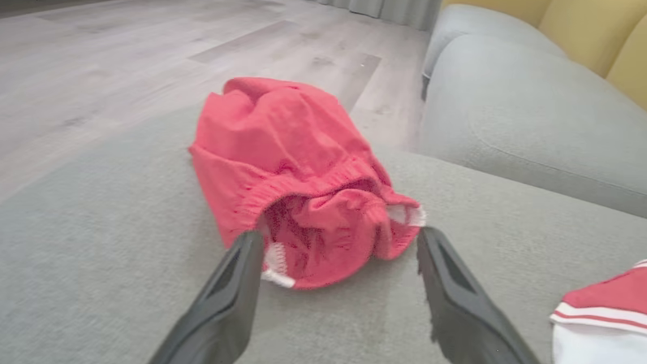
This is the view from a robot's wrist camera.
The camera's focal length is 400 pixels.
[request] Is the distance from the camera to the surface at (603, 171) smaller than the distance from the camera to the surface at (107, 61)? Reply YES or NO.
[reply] YES.
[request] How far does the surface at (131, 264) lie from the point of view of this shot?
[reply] 25 centimetres.
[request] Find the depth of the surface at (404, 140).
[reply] 143 centimetres.
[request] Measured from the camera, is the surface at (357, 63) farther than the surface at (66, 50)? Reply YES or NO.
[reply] YES.
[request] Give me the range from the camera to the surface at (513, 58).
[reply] 116 centimetres.
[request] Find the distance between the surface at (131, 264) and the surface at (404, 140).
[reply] 127 centimetres.
